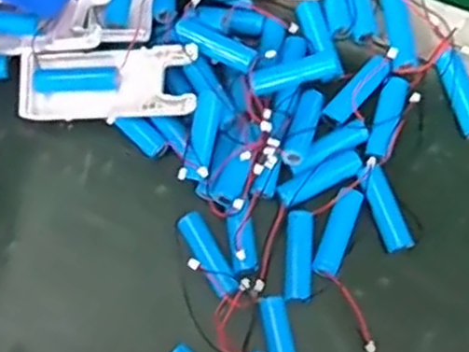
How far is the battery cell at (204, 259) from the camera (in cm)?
39.3
